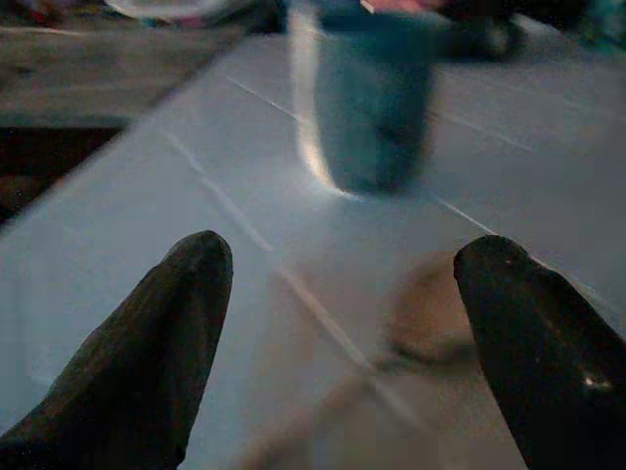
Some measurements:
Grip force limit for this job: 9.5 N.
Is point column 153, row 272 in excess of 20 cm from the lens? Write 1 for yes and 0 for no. 0
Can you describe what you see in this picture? A blurry, dim view shows two dark gripper fingers over a pale tiled surface, with a blue-green cup-like container standing further back and a brownish shape between the fingers.
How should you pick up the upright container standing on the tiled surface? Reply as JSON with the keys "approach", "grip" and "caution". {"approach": "move slowly towards it with the fingers open on either side", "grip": "close gently around its sides", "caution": "keep it upright, as it may hold something"}
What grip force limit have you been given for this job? The grip force limit is 9.5 N.
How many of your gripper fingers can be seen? Two fingers
